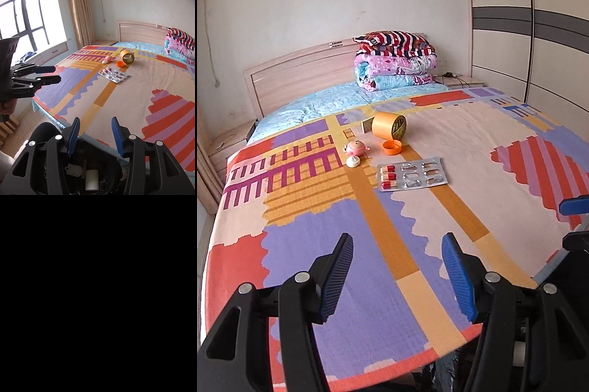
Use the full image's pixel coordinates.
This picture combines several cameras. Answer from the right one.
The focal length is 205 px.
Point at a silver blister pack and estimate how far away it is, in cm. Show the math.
Position in the image: (413, 175)
Endpoints: (378, 179), (444, 170)
Span in pixels = √((444 - 378)² + (179 - 170)²) = 67 px
Real span ≈ 9.1 cm
Distance from the camera = focal length · real span / span in pixels = 205 · 9.1 / 67 = 27.8 cm
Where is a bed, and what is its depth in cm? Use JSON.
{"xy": [359, 226], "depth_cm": 22.2}
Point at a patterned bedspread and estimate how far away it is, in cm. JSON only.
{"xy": [313, 246], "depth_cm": 20.3}
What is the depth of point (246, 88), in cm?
132.6
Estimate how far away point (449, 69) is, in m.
2.031
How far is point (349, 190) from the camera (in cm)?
26.4
